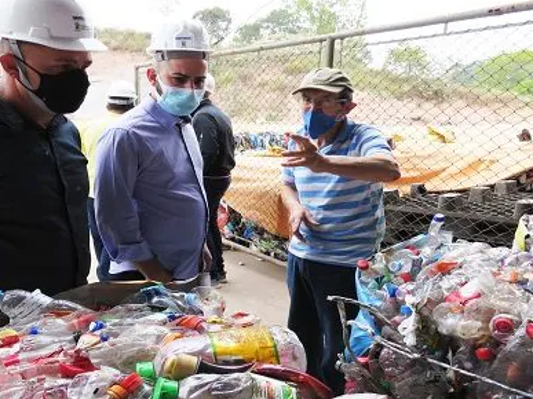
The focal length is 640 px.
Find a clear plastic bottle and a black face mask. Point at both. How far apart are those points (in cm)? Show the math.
Clear plastic bottle: pixel (226, 391), depth ≈ 109.7 cm
Black face mask: pixel (61, 90), depth ≈ 166.5 cm
Gap across the image ≈ 72.9 cm
Depth gap = 166.5 − 109.7 = 56.8 cm
Total distance = √(gap across the image² + depth gap²) = √(72.9² + 56.8²) = 92.4 cm
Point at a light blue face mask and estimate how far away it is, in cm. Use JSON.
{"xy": [179, 99], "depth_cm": 212.2}
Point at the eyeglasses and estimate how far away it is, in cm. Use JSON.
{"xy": [324, 101], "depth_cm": 208.6}
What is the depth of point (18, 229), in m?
1.59
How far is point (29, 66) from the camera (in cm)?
162.4
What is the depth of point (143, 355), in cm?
121.5
